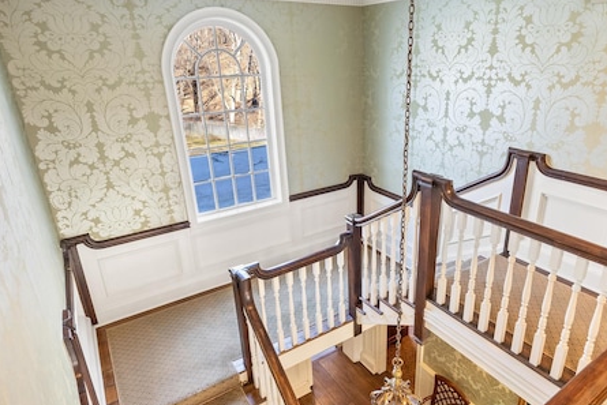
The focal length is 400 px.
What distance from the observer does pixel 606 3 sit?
2.34 m

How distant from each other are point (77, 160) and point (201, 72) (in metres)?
1.34

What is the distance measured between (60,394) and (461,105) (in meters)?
3.34

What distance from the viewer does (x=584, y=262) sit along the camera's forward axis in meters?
1.62

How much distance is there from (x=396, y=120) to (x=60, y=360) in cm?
346

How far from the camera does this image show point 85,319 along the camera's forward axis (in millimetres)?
3618

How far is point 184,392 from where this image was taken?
3.16m

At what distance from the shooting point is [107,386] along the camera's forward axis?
3268 millimetres

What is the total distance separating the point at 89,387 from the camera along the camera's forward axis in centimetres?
255

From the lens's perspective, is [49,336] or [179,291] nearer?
[49,336]

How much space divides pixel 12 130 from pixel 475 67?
3.31m

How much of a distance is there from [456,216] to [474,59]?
1.64 m

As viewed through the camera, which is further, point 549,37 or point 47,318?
point 549,37

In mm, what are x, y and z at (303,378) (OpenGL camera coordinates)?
(19, -1816, -4198)

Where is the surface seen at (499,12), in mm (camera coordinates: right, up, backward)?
(1517, 1460, -2971)

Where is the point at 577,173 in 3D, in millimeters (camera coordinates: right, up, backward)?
(1955, 205, -2686)

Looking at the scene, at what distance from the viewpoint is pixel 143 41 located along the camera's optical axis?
136 inches

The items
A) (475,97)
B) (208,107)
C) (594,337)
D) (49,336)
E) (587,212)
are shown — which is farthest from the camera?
(208,107)

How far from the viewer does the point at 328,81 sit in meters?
4.35

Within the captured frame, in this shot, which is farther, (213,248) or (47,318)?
(213,248)

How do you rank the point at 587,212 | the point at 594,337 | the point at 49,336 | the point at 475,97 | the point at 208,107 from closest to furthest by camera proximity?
the point at 594,337 < the point at 49,336 < the point at 587,212 < the point at 475,97 < the point at 208,107

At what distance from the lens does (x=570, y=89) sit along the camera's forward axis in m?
2.63

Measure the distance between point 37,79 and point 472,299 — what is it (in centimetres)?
338
